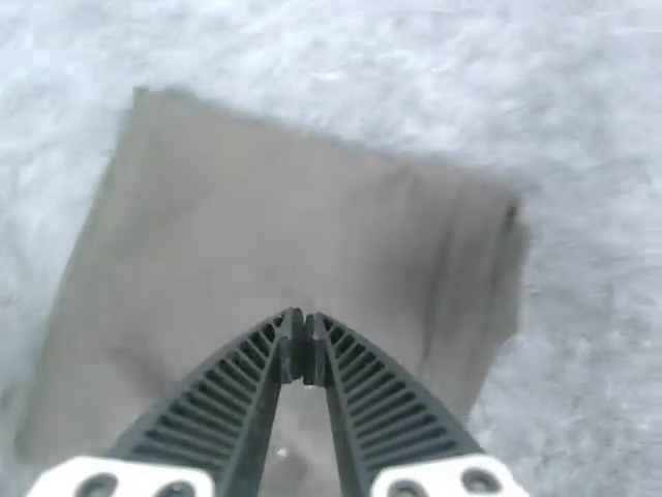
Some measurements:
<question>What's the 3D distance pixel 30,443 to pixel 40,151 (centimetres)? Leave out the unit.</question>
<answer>12.7</answer>
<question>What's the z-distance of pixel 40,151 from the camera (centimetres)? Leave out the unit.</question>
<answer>21.0</answer>
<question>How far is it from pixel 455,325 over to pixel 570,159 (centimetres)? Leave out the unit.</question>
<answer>9.1</answer>
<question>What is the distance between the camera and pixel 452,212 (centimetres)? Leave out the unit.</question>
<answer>20.6</answer>
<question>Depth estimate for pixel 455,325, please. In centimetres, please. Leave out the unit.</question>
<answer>20.0</answer>
